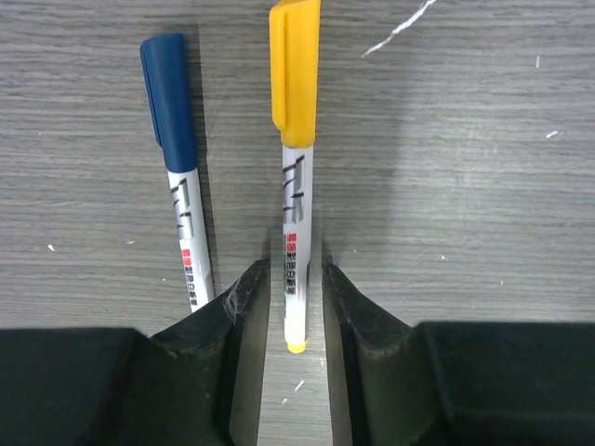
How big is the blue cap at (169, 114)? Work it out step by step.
Physical size ≈ 4.0 cm
Edges: (161, 36), (176, 171)
Size in pixels = √((176 - 161)² + (171 - 36)²) = 136 px
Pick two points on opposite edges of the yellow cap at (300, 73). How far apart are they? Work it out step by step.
Physical size ≈ 1.3 cm
Edges: (271, 73), (317, 73)
Size in pixels = 317 - 271 = 46 px
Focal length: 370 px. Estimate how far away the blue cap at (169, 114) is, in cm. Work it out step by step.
Depth = focal length × physical size / size in pixels = 370 × 4.0 / 136 = 10.9 cm
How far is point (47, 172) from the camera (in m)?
0.135
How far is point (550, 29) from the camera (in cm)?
10.1
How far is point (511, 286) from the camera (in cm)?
15.2
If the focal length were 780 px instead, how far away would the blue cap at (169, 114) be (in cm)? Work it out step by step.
Depth = focal length × physical size / size in pixels = 780 × 4.0 / 136 = 22.9 cm
